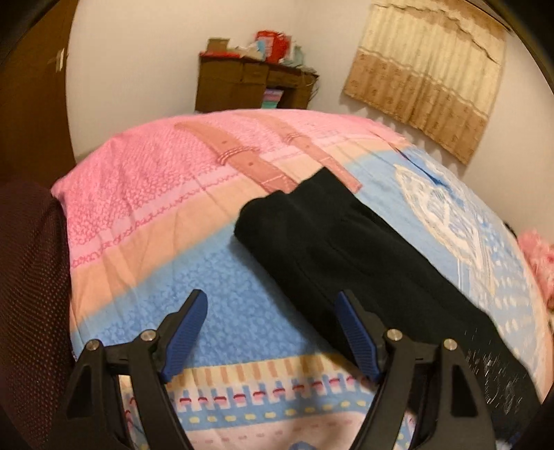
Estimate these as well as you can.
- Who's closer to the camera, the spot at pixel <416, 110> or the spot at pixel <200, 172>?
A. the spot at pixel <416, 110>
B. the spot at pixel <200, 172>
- B.
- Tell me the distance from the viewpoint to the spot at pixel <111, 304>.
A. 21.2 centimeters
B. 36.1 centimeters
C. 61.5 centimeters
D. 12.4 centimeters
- D.
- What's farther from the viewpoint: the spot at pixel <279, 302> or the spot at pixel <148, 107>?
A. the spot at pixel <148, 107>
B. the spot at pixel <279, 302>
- A.
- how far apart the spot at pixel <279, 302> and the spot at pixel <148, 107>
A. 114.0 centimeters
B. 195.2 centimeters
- B.
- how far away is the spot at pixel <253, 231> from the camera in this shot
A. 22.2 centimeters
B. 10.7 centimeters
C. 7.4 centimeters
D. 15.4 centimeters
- D.
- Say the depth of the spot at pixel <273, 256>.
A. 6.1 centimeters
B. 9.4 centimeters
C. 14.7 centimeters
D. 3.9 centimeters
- C.
